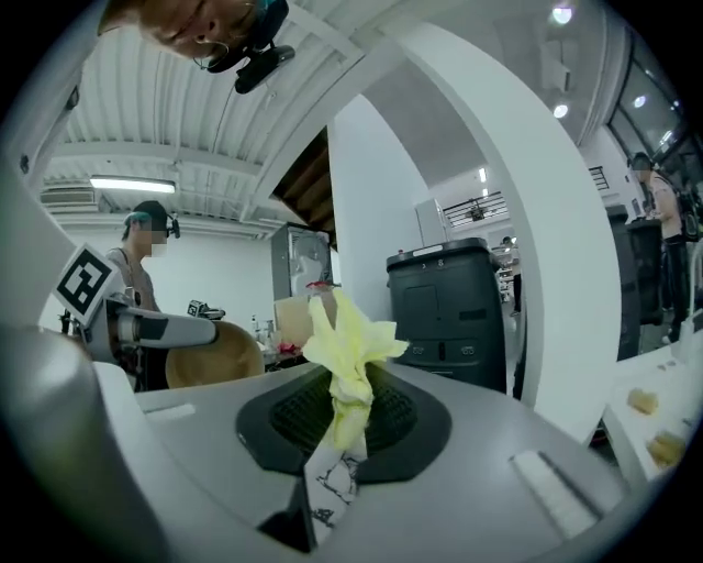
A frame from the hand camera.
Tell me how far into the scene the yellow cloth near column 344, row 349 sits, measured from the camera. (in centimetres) 9.5 cm
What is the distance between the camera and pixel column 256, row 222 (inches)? 107.7 in
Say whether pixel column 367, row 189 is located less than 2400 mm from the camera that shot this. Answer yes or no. yes
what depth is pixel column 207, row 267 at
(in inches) 99.6 in
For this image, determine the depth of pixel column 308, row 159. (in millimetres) 1750 mm
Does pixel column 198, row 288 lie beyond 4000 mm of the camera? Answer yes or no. no
